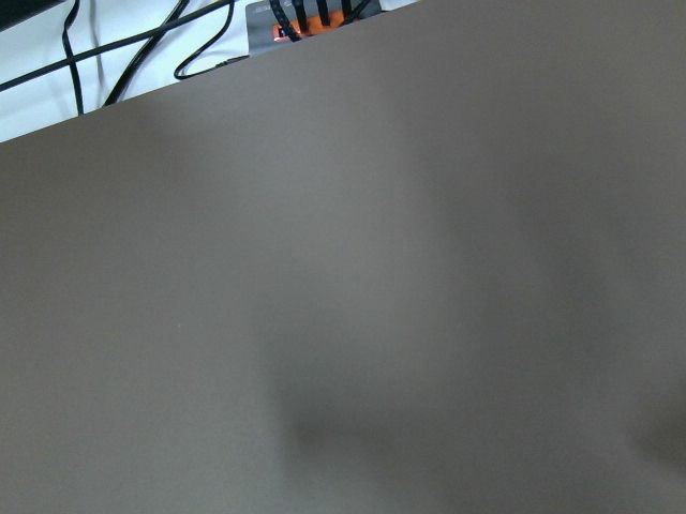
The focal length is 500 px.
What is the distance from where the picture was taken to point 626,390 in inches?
8.47

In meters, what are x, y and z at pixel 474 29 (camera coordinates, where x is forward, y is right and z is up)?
(0.282, 0.074, 0.131)

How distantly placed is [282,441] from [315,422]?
1.7 centimetres

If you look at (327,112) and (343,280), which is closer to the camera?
(343,280)

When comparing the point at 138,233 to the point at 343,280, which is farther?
the point at 138,233

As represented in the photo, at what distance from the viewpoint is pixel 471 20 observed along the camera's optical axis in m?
0.284

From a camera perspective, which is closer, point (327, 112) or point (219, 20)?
point (327, 112)

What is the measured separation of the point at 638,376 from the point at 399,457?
11.0 cm

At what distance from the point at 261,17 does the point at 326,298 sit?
9.09 inches

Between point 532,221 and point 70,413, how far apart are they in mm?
242

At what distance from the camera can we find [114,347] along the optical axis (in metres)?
0.248

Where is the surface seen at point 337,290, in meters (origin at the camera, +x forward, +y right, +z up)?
(0.244, -0.003, -0.015)

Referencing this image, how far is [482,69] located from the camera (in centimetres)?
27.4

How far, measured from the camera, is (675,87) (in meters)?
0.257

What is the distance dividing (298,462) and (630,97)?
245 mm

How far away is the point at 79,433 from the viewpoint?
23.6 cm

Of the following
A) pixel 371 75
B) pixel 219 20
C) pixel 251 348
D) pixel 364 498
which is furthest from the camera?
pixel 219 20

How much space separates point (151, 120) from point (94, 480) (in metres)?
0.192

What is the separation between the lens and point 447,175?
0.841 ft

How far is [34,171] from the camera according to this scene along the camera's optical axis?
0.287 metres

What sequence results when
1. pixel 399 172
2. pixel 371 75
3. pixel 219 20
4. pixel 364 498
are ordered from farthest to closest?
pixel 219 20 > pixel 371 75 > pixel 399 172 > pixel 364 498

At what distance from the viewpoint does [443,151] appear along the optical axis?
26.1 centimetres

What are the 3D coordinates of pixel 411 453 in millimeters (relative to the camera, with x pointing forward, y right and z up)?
(217, 29, -84)
